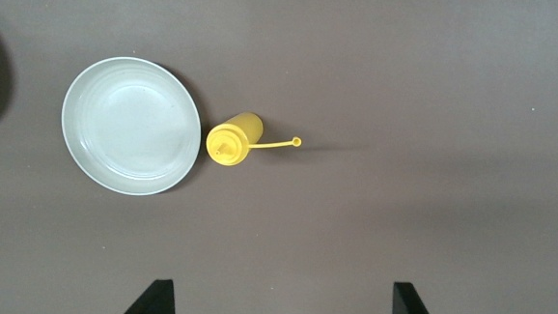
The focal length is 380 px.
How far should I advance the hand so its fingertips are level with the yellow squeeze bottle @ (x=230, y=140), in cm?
24.7

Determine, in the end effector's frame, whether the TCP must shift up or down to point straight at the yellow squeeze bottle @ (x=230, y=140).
up

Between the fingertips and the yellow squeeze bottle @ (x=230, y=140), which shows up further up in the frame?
the yellow squeeze bottle @ (x=230, y=140)

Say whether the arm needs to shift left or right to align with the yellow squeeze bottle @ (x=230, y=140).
left

